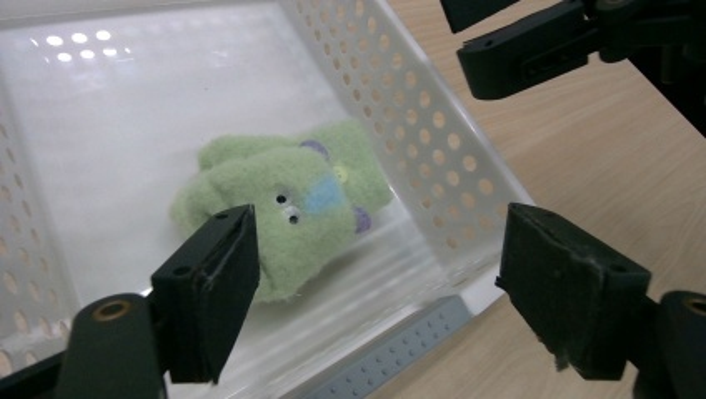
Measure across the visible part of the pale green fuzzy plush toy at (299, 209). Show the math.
Physical size: about 8.0 cm
Edges: (234, 136), (337, 252)
Apparent size = sqrt((337 - 234)^2 + (252 - 136)^2) = 155 px
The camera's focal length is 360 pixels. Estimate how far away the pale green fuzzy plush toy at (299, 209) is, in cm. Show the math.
Distance from the camera = focal length * physical size / apparent size = 360 * 8.0 / 155 = 18.6 cm
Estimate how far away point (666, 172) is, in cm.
36.5
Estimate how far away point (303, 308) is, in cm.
20.2
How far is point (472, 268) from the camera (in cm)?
19.1
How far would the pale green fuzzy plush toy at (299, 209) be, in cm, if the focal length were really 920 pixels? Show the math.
Distance from the camera = focal length * physical size / apparent size = 920 * 8.0 / 155 = 47.5 cm
